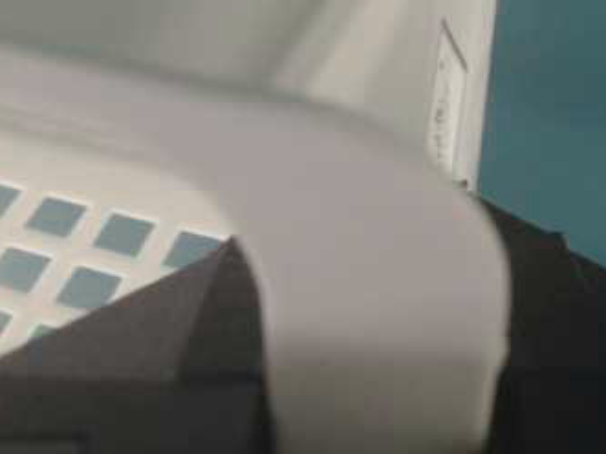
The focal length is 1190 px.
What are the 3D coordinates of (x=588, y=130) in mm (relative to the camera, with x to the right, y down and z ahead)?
(105, -35, 424)

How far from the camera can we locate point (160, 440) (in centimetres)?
9.1

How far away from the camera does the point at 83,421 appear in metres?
0.094

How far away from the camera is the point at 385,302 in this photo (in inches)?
3.73

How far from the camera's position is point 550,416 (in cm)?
9.3

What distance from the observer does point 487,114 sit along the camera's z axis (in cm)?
43.6

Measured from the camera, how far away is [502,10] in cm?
41.2

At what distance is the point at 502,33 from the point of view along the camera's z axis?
0.416 metres

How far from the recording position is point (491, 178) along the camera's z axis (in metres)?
0.450

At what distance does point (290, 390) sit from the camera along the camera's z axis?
101 mm

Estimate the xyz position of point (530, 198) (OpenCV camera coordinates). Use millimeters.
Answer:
(88, -11, 450)

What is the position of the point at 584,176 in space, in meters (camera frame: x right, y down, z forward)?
(0.106, -0.019, 0.435)
